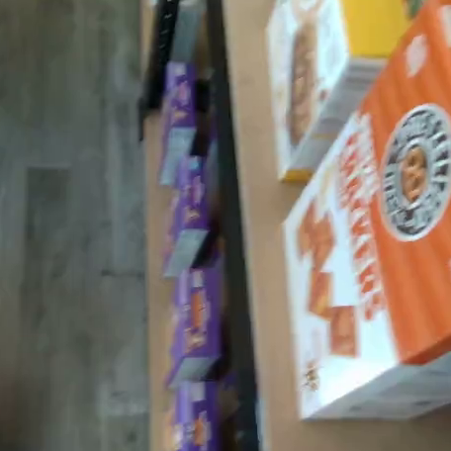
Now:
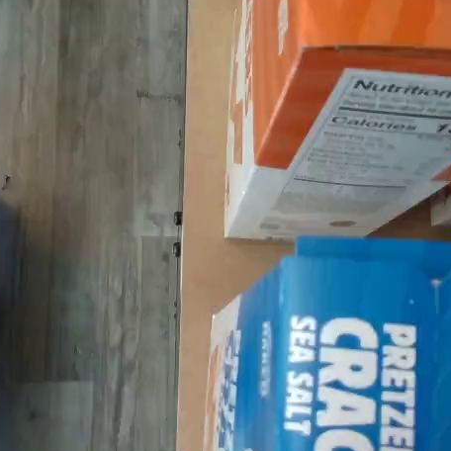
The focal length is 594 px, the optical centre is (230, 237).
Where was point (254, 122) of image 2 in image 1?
[396, 329]
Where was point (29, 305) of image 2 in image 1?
out of view
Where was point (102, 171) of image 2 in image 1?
[66, 351]
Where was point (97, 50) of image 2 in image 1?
[61, 235]
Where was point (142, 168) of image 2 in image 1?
[107, 345]
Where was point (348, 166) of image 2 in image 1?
out of view
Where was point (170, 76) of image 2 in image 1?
[132, 256]
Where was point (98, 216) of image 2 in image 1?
[62, 397]
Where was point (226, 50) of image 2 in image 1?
[280, 255]
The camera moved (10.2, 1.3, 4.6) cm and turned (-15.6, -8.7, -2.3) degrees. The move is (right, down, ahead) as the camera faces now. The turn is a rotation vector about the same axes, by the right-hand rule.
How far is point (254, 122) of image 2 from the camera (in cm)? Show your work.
Match in image 1: (396, 329)
Lens distortion: small
Without the rotation = (396, 329) rotated by (15.6, 8.7, 2.3) degrees = (497, 175)
Disparity in x = 497 - 254 = 243 px
Pixels from centre = 497 - 230 = 267 px
Depth = (focal length * move right - pixels from centre * move ahead) / disparity = (594 * 10.2 - 267 * 4.6) / 243 = (6058.8 - 1228.2) / 243 = 4830.6 / 243 = 19.9 cm
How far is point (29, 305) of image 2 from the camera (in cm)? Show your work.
Match in image 1: out of view, so can't triangulate
Depth ~ 101.4 cm
